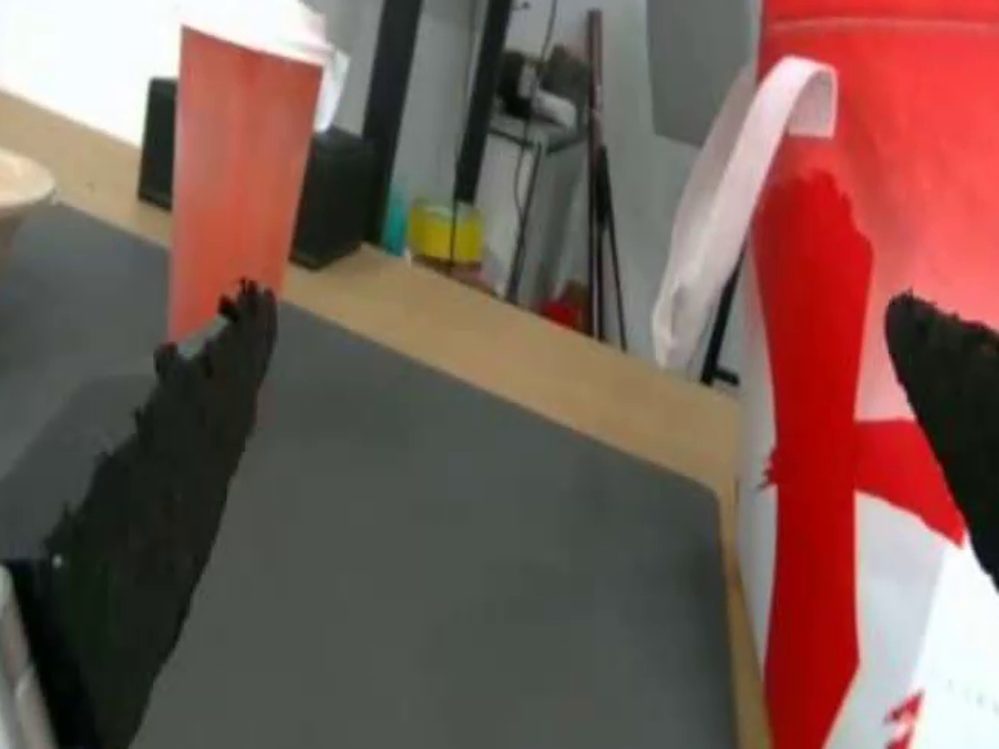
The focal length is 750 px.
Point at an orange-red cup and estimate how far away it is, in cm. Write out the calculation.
Position in the image: (247, 62)
Opposite edges: (175, 160), (304, 168)
Apparent size = sqrt((304 - 175)^2 + (168 - 160)^2) = 129 px
Physical size: about 6.8 cm
Distance = focal length * physical size / apparent size = 750 * 6.8 / 129 = 39.5 cm
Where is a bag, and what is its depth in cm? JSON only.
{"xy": [998, 123], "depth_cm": 22.1}
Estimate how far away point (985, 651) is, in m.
0.237
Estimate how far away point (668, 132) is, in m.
1.995
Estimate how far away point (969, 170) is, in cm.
22.7
